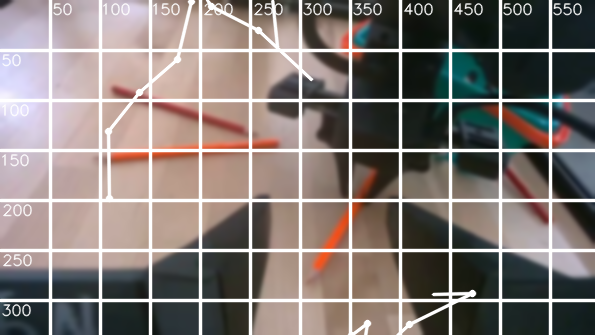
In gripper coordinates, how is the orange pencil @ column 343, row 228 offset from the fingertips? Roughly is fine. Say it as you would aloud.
right three centimetres, then down nine centimetres, then forward fourteen centimetres
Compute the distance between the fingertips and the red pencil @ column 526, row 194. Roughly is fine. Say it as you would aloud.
thirty-three centimetres
